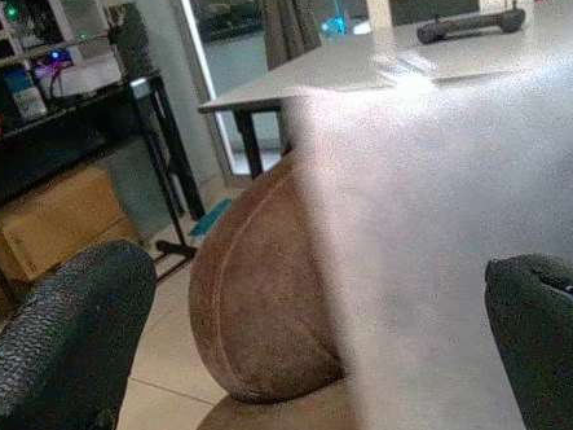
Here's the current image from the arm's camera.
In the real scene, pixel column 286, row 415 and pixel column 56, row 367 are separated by 26.5 in, point to point.
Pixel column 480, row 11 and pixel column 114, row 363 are 54.9 in apart.
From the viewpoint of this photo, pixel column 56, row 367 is 2.5 in away.
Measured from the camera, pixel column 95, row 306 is 2.8 in away.
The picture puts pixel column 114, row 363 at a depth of 3.1 in.
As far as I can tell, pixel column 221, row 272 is 27.1 in from the camera.
